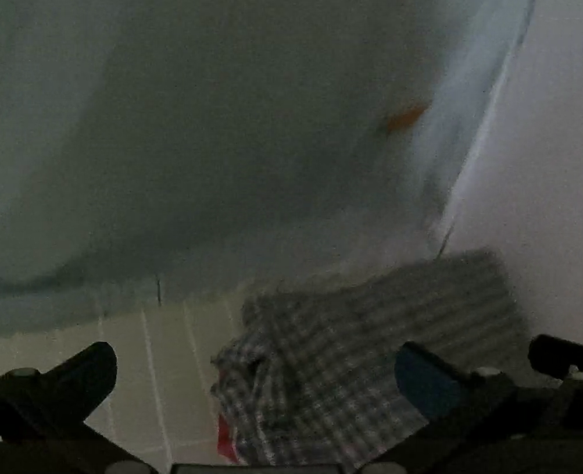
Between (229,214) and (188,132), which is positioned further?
(229,214)

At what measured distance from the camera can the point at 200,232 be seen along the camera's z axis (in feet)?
1.12

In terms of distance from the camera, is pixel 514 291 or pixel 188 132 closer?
pixel 188 132

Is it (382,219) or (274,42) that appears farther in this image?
(382,219)

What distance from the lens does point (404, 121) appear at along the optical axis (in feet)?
1.17

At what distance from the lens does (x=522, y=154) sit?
36.2cm

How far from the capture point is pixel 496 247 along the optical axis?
1.323ft

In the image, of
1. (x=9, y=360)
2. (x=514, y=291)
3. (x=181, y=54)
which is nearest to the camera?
(x=181, y=54)

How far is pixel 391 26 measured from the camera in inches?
11.30

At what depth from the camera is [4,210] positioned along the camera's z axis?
0.24 m

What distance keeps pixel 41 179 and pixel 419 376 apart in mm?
250

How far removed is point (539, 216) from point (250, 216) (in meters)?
0.26

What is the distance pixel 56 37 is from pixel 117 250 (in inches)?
6.77

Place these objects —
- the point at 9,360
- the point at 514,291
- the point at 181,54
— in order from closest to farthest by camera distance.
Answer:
the point at 181,54, the point at 9,360, the point at 514,291

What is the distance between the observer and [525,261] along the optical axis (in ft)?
1.20

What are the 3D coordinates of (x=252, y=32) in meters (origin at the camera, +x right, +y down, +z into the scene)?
(-0.023, -0.129, 0.249)

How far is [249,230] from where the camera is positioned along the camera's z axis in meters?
0.36

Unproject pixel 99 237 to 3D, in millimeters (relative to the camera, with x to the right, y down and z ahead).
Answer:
(-143, 0, 299)

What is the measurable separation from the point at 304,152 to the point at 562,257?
9.62 inches

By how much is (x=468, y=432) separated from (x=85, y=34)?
0.807 feet

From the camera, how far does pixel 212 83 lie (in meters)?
0.26

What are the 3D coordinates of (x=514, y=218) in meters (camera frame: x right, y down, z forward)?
(0.217, -0.018, 0.380)

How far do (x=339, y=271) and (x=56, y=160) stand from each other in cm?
30.5
